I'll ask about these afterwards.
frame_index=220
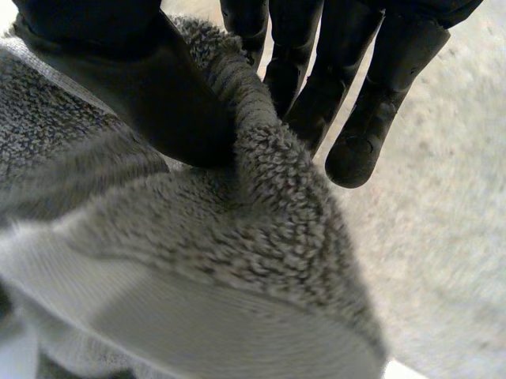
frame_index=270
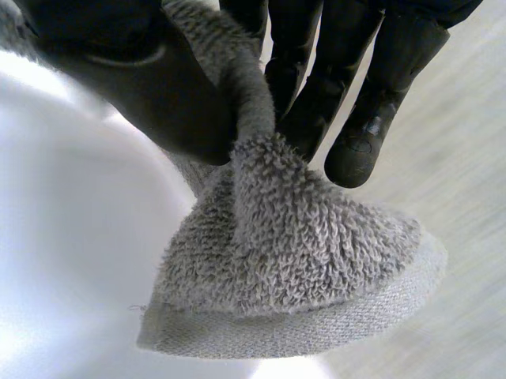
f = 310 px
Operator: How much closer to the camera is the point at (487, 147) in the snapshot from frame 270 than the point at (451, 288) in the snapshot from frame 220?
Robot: 0.079m.
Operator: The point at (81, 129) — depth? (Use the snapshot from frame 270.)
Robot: 0.510m.
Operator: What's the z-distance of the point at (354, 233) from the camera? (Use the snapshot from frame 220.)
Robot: 0.630m.
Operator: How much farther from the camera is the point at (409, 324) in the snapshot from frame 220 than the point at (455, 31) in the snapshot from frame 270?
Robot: 0.078m.
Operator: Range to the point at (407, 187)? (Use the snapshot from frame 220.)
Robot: 0.587m.
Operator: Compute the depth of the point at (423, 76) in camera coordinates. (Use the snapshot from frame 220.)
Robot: 0.574m.
